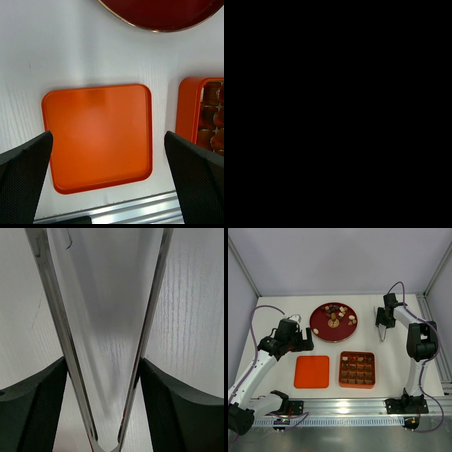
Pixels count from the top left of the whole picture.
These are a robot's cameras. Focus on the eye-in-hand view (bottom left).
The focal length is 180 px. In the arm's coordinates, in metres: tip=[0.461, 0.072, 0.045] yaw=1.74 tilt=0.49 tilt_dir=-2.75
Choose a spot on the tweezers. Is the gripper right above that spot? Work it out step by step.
Tweezers: pixel (56, 321)
Spot straight below the gripper: (107, 347)
Error right in the picture ≈ -0.047 m
Error up in the picture ≈ 0.024 m
Picture right, in the arm's axes = (cos(yaw), sin(yaw)) = (cos(1.74), sin(1.74)) = (-0.168, 0.986)
Picture up, in the arm's axes = (-sin(yaw), cos(yaw)) = (-0.986, -0.168)
Move = error right × picture right + error up × picture up = -0.047 × (-0.168, 0.986) + 0.024 × (-0.986, -0.168) = (-0.016, -0.050) m
Goal = tip + move = (0.461, 0.072) + (-0.016, -0.050) = (0.445, 0.022) m
Distance to move = √((-0.016)² + (-0.050)²) = 0.052 m
Lined up (within 0.02 m)? 0.052 ≥ 0.02, so no
